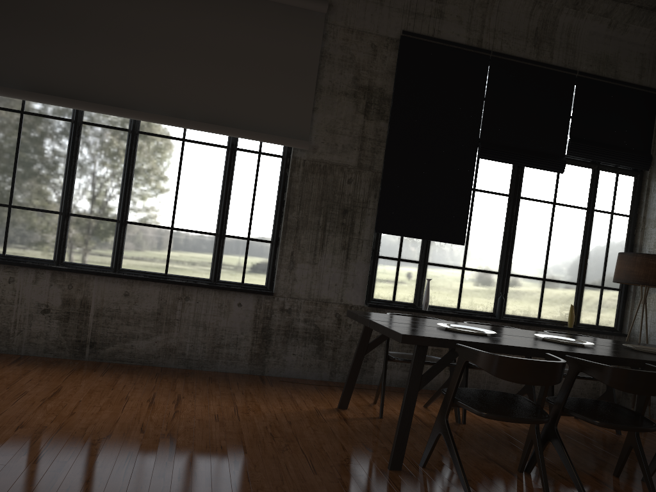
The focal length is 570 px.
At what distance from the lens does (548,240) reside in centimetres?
766

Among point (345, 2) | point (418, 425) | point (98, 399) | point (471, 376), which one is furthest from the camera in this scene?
point (471, 376)

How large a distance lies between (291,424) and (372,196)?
314 cm

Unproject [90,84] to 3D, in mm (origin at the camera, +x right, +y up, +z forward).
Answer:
(-2602, 1967, 6224)

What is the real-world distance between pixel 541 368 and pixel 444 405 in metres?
0.76

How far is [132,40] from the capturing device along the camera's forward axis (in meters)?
6.31

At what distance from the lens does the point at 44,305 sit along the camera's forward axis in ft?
20.5

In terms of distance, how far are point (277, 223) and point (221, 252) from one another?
75 cm

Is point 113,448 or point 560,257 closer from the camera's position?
point 113,448

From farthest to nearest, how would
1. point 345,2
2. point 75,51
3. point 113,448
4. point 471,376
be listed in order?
point 471,376
point 345,2
point 75,51
point 113,448

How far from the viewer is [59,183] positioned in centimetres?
632

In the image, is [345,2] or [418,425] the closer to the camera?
[418,425]

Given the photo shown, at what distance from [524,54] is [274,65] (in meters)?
3.29

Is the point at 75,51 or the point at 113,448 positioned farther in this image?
the point at 75,51

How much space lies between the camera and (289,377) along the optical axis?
22.5 feet

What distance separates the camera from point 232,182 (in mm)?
6731

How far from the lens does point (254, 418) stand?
196 inches

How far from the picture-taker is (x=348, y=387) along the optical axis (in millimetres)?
5692

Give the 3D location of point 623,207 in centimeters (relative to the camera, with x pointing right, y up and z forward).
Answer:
(411, 79, 790)

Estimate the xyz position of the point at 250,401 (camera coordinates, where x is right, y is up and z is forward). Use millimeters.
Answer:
(-757, -1339, 5524)

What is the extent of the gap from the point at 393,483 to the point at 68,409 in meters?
2.65

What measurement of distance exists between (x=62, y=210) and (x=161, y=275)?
1.28 meters

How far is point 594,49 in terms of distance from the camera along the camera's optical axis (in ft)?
25.0
